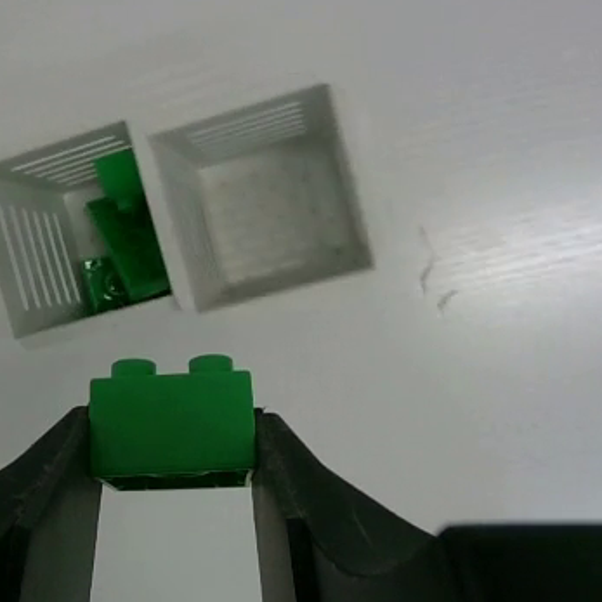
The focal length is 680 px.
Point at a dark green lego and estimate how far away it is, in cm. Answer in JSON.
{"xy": [176, 429], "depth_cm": 13.2}
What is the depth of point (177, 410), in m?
0.133
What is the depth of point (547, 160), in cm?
34.4
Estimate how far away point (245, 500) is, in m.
0.392
